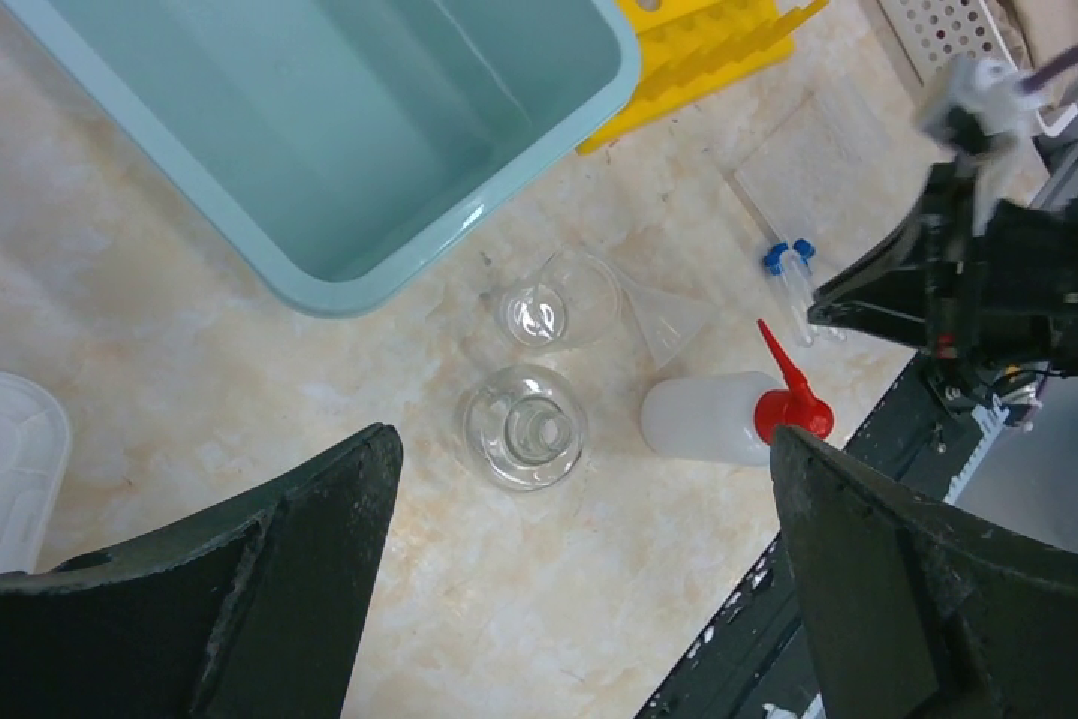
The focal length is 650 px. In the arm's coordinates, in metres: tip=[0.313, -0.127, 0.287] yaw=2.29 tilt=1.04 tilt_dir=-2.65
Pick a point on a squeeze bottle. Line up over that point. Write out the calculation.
Squeeze bottle: pixel (710, 415)
Where the gripper would land: (421, 444)
Gap right in the image ≈ 0.167 m
Gap up in the image ≈ 0.018 m
Image right, in the arm's axes = (cos(yaw), sin(yaw)) = (cos(2.29), sin(2.29)) = (-0.659, 0.752)
Image up, in the arm's axes = (-sin(yaw), cos(yaw)) = (-0.752, -0.659)
Move = gap right × image right + gap up × image up = 0.167 × (-0.659, 0.752) + 0.018 × (-0.752, -0.659) = (-0.124, 0.114) m
Target = tip + move = (0.313, -0.127) + (-0.124, 0.114) = (0.189, -0.013) m
Length of the move = √((-0.124)² + 0.114²) = 0.168 m
Lined up to begin with (within 0.02 m)? 0.168 ≥ 0.02, so no
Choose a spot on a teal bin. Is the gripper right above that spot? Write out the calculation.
Teal bin: pixel (345, 120)
Where the gripper would land: (421, 444)
Gap right in the image ≈ -0.056 m
Gap up in the image ≈ 0.198 m
Image right, in the arm's axes = (cos(yaw), sin(yaw)) = (cos(2.29), sin(2.29)) = (-0.659, 0.752)
Image up, in the arm's axes = (-sin(yaw), cos(yaw)) = (-0.752, -0.659)
Move = gap right × image right + gap up × image up = -0.056 × (-0.659, 0.752) + 0.198 × (-0.752, -0.659) = (-0.112, -0.173) m
Target = tip + move = (0.313, -0.127) + (-0.112, -0.173) = (0.201, -0.300) m
Length of the move = √((-0.112)² + (-0.173)²) = 0.206 m
Lined up (within 0.02 m)? 0.206 ≥ 0.02, so no
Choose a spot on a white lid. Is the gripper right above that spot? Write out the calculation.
White lid: pixel (0, 418)
Where the gripper would land: (421, 444)
Gap right in the image ≈ -0.205 m
Gap up in the image ≈ 0.011 m
Image right, in the arm's axes = (cos(yaw), sin(yaw)) = (cos(2.29), sin(2.29)) = (-0.659, 0.752)
Image up, in the arm's axes = (-sin(yaw), cos(yaw)) = (-0.752, -0.659)
Move = gap right × image right + gap up × image up = -0.205 × (-0.659, 0.752) + 0.011 × (-0.752, -0.659) = (0.127, -0.161) m
Target = tip + move = (0.313, -0.127) + (0.127, -0.161) = (0.440, -0.288) m
Length of the move = √(0.127² + (-0.161)²) = 0.205 m
Lined up (within 0.02 m)? 0.205 ≥ 0.02, so no
